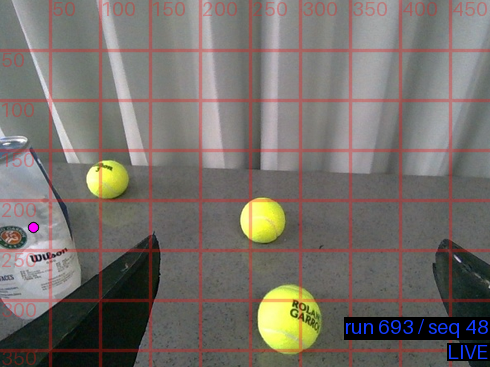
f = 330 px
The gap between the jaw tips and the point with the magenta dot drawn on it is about 324 mm.
